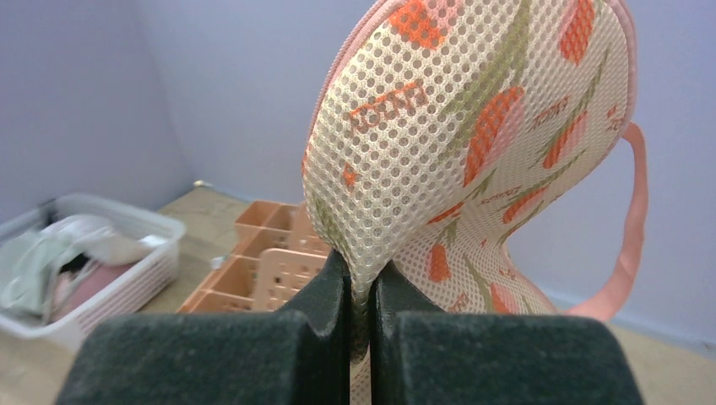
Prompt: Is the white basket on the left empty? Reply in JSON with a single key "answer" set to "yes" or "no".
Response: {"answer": "no"}

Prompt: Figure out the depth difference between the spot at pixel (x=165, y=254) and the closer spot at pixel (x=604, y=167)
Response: The spot at pixel (x=165, y=254) is farther by 14.2 cm.

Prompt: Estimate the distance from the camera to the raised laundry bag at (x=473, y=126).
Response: Somewhere near 9.2 cm.

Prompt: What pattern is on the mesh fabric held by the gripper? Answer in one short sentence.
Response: It has orange-red tulip-like flowers with green stems and leaves.

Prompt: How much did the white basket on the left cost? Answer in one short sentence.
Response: I can't tell the basket's price from the photo.

